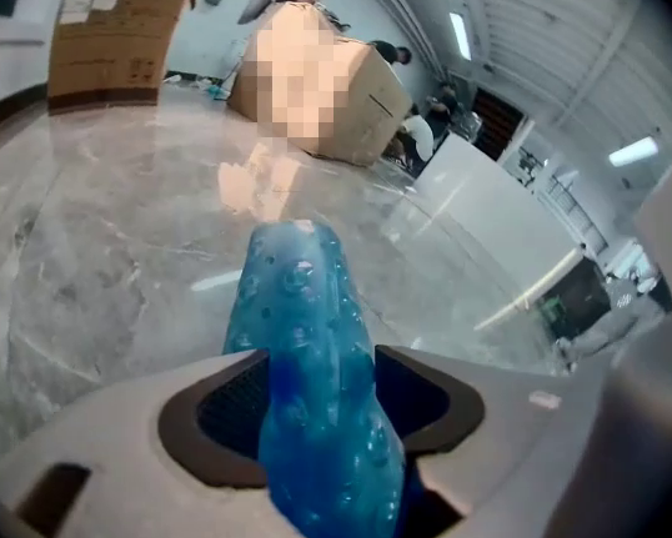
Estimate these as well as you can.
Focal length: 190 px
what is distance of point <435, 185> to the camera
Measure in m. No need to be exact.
About 1.40m.
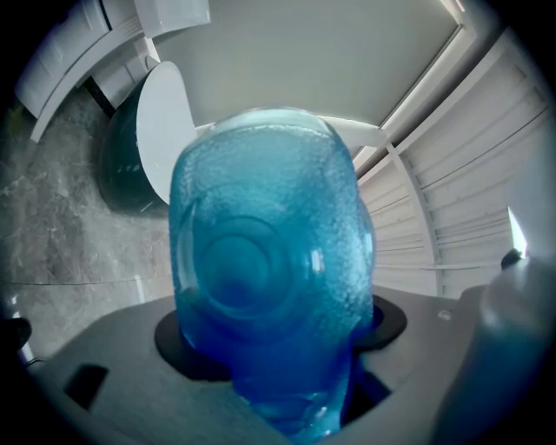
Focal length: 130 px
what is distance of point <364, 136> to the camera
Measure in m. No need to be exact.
About 1.25m.
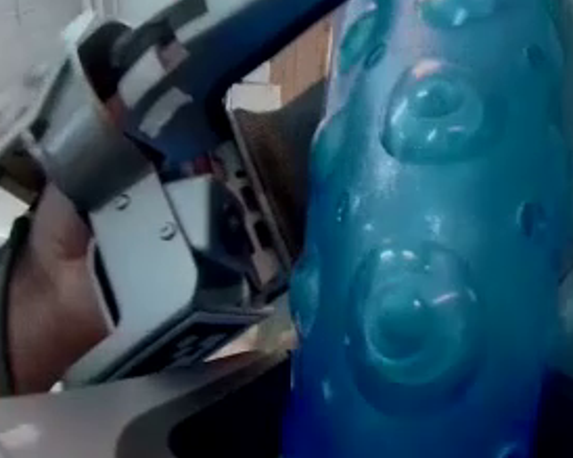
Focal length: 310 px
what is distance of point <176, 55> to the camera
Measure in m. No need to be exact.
About 0.12m.
